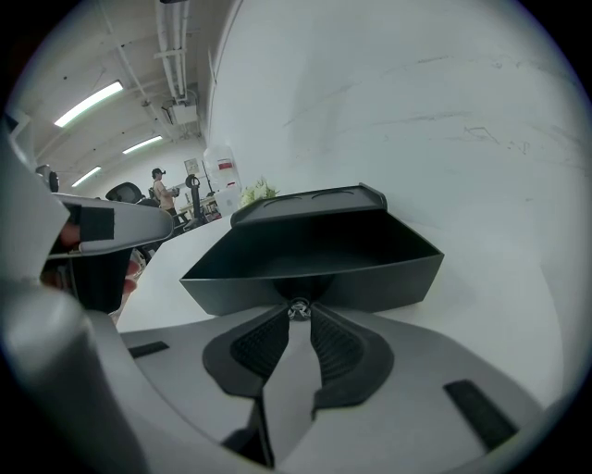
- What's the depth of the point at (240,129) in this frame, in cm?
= 82.1
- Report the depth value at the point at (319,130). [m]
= 0.340
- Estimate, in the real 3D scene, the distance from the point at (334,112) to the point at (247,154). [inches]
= 32.0
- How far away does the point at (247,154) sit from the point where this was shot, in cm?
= 89.0
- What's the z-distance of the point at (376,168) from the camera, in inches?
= 10.4
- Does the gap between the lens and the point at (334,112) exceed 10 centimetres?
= yes
